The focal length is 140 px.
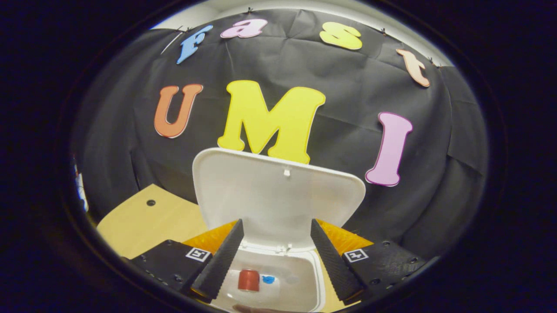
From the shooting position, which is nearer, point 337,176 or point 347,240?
point 347,240

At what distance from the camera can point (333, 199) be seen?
132mm

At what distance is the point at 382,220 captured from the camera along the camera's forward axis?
1.563 feet

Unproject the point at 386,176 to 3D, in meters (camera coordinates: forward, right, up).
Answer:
(0.402, 0.392, -0.067)

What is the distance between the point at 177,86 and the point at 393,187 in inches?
43.20

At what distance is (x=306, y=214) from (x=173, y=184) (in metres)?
0.732

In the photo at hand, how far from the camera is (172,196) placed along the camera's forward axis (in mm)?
575

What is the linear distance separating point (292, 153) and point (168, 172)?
632 millimetres

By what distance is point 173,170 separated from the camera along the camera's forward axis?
0.533 metres

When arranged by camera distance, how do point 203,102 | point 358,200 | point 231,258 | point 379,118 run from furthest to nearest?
point 203,102, point 379,118, point 358,200, point 231,258

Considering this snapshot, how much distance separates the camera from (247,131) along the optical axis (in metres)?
0.461

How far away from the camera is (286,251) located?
19.7 cm

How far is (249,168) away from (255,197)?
3.9 centimetres

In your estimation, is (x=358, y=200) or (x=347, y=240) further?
(x=358, y=200)

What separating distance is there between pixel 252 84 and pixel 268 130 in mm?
201

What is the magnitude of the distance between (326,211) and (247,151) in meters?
0.402

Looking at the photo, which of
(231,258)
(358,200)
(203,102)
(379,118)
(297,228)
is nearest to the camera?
(231,258)

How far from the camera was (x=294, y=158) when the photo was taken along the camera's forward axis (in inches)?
18.57

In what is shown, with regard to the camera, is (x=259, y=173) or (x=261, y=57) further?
(x=261, y=57)

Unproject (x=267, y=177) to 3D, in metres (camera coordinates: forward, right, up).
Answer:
(0.124, -0.012, -0.017)

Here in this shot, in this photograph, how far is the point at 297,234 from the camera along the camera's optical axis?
0.566 ft

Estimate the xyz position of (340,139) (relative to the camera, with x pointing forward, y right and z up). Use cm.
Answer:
(42.8, 20.0, 8.1)

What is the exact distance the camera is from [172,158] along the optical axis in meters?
0.515
